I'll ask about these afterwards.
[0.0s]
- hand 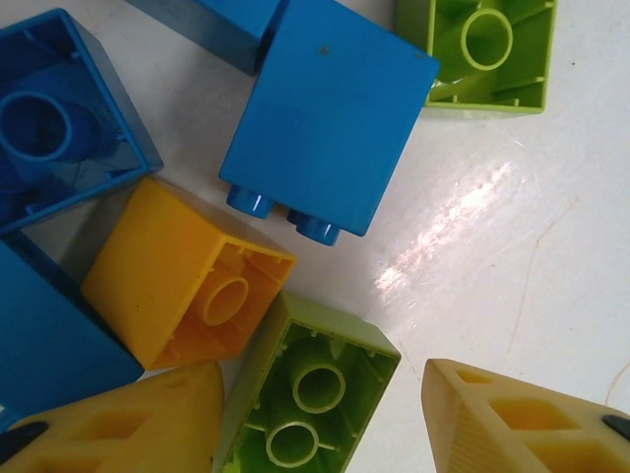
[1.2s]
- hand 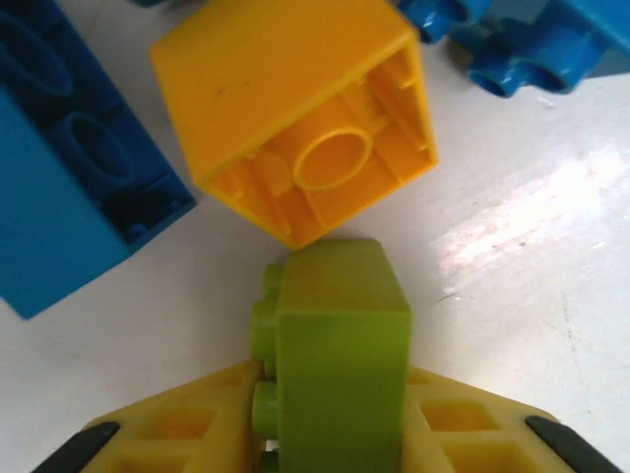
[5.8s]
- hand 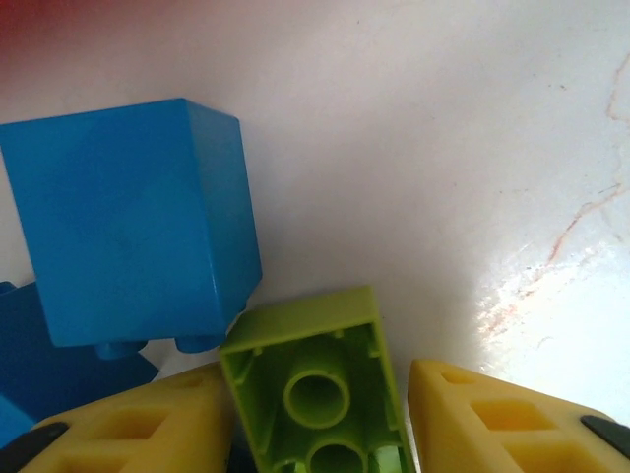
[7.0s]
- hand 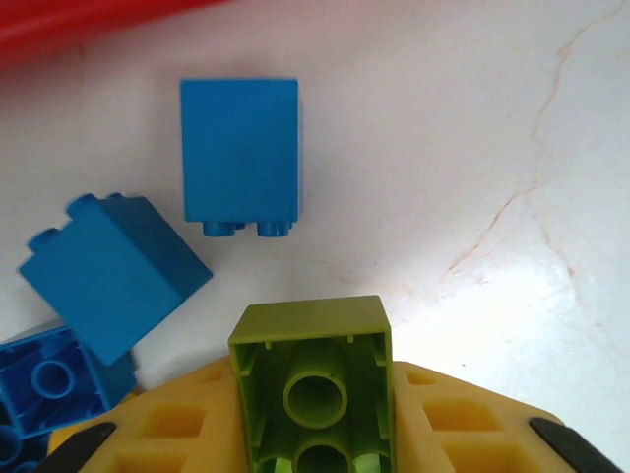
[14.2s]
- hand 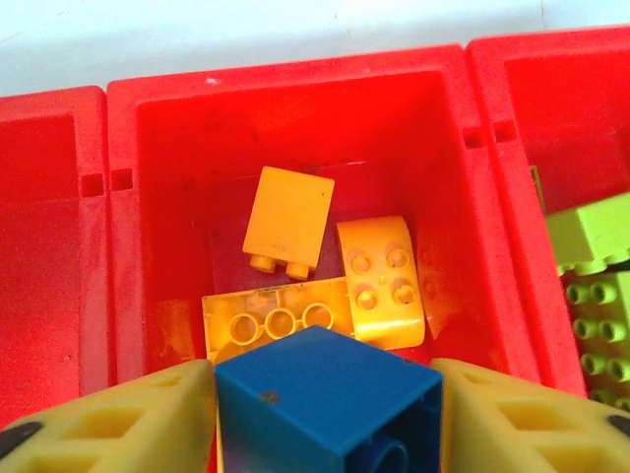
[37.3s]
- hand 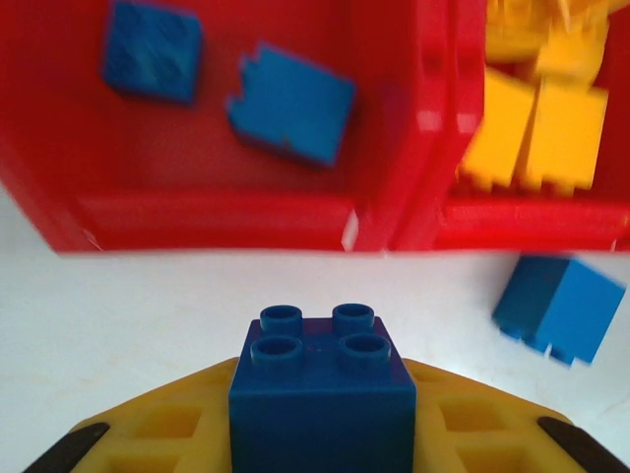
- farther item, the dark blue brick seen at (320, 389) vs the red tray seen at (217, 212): The red tray.
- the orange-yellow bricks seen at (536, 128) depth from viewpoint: 16 centimetres.
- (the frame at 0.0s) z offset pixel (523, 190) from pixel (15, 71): 4 centimetres.
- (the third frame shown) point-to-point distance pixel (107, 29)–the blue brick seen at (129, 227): 5 centimetres.
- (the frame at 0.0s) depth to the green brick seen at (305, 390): 10 centimetres.
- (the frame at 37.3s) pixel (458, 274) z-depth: 19 centimetres.
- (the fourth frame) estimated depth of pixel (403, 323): 14 centimetres.
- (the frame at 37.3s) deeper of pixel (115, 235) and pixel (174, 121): Pixel (174, 121).
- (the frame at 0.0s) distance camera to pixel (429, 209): 12 centimetres.
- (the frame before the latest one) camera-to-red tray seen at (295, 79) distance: 13 centimetres.
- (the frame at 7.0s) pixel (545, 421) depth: 6 centimetres.
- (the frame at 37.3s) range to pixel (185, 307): 17 centimetres.
